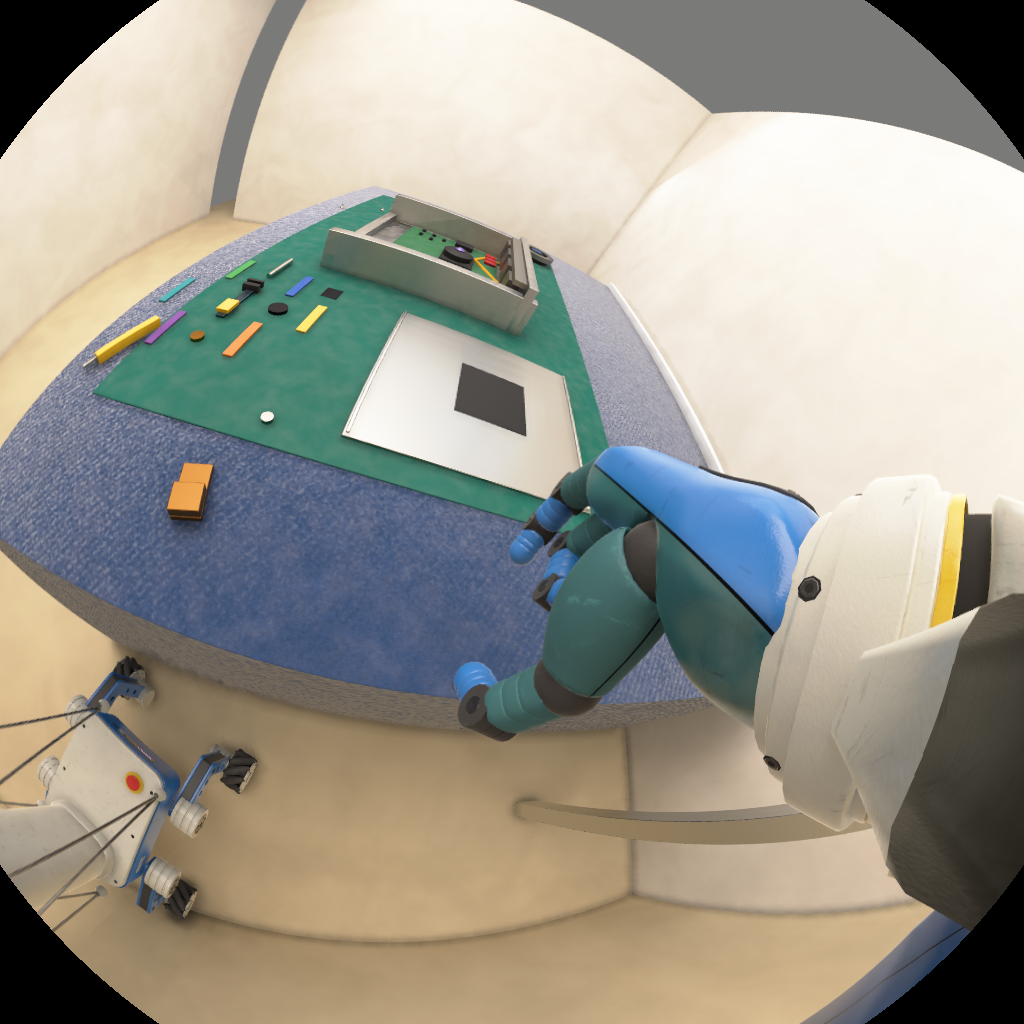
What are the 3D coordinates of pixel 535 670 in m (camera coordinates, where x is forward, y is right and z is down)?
(0.105, 0.007, 0.047)

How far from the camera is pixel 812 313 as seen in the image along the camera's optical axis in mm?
914

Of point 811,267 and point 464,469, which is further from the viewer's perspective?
point 811,267

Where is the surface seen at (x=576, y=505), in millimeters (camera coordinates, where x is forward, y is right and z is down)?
(168, 29, -3)

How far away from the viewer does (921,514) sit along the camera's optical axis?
0.028 metres

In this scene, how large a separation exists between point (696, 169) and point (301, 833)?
12.826 feet

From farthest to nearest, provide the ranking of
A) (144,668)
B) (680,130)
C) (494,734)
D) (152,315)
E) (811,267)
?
(680,130) > (811,267) > (144,668) > (152,315) > (494,734)

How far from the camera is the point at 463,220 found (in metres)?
1.267

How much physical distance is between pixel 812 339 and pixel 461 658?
1449mm

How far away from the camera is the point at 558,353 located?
1109 millimetres

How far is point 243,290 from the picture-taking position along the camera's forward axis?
0.616 metres

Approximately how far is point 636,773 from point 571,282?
2.415 metres

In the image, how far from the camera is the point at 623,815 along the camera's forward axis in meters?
0.634

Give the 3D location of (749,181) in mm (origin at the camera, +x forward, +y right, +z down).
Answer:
(1181, 1307, -1818)

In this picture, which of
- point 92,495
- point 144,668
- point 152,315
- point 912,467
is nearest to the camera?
point 92,495

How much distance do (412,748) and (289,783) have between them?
1.279ft

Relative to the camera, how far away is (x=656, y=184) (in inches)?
82.04

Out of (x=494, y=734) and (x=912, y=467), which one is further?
(x=912, y=467)

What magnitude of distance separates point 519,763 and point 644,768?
499mm

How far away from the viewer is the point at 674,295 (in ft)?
5.596

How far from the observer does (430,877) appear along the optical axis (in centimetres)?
70.4

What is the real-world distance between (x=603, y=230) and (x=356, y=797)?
3.843m

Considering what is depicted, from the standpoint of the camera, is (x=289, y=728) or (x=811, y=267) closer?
(x=289, y=728)
